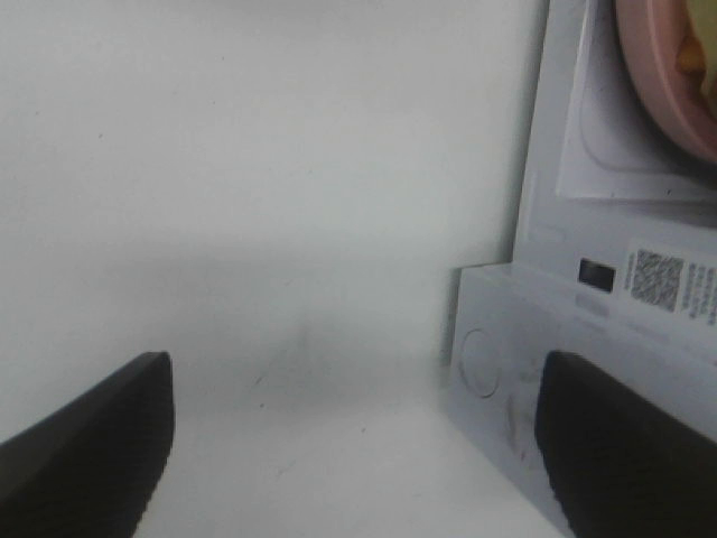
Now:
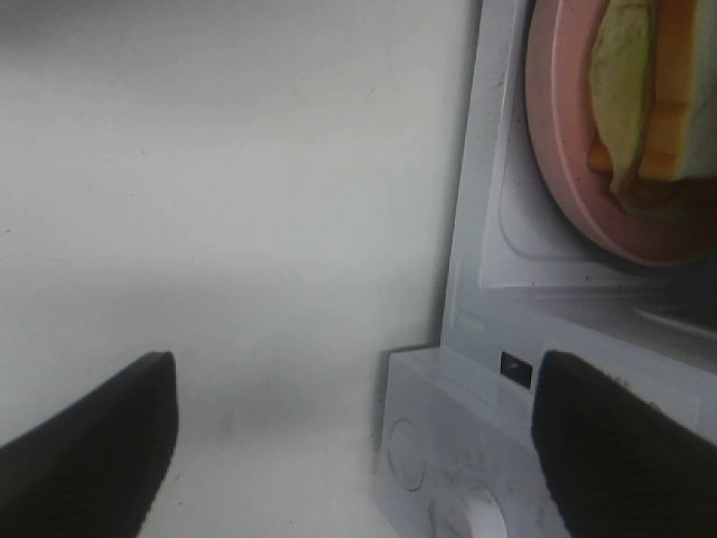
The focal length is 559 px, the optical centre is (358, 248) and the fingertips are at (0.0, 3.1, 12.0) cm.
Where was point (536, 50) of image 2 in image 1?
out of view
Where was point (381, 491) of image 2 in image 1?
[453, 403]
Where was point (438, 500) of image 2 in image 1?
[517, 397]
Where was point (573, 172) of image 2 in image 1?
[665, 66]
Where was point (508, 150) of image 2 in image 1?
[591, 51]
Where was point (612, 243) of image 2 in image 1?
[705, 147]
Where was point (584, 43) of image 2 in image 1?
out of view
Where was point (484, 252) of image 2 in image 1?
[563, 160]
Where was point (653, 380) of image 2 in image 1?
out of view
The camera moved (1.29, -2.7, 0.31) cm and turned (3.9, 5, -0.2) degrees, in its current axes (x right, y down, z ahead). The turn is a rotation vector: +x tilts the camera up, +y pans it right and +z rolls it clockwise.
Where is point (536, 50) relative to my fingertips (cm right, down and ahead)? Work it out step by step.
Same point in image 1: out of view, so can't triangulate
Depth ≈ 25.9 cm
Right of the camera = (x - centre x) * depth / focal length = (536 - 358) * 25.9 / 559 = 8.2 cm
Down from the camera = (y - centre y) * depth / focal length = (50 - 248) * 25.9 / 559 = -9.2 cm
Offset = (right, down, depth) - fingertips = (8.2, -9.2, 25.9) - (0.0, 3.1, 12.0) = (8.2, -12.3, 13.9) cm
Would the fingertips close on that exact spot? no
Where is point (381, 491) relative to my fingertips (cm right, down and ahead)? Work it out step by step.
Same point in image 1: (453, 403)
Lens distortion: small
Corrected for the turn = (453, 403) rotated by (-3.9, -5, 0.2) degrees = (404, 443)
Parallax in y = 443 - 491 = -48 px
Pixels from centre = 443 - 248 = 195 px
Depth = (focal length * move down - pixels from centre * move ahead) / parallax = (559 * (-2.7) - 195 * 0.31) / (-48) = (-1509.3 - 60.45) / (-48) = -1569.75 / (-48) = 32.7 cm
Right of the camera = (x - centre x) * depth / focal length = (381 - 358) * 32.7 / 559 = 1.3 cm
Down from the camera = (y - centre y) * depth / focal length = (491 - 248) * 32.7 / 559 = 14.2 cm
Offset = (right, down, depth) - fingertips = (1.3, 14.2, 32.7) - (0.0, 3.1, 12.0) = (1.3, 11.1, 20.7) cm
Would the fingertips close on that exact spot? no
